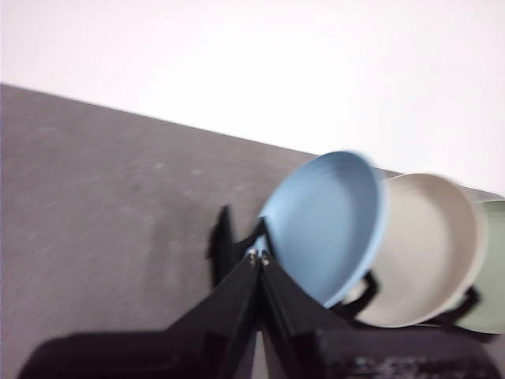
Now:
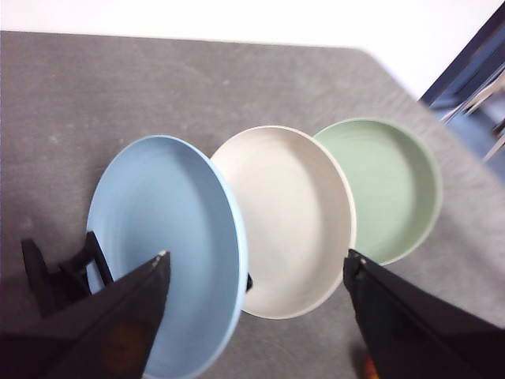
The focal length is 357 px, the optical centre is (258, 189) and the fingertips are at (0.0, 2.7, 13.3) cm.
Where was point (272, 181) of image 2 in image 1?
[411, 221]
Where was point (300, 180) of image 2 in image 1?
[435, 222]
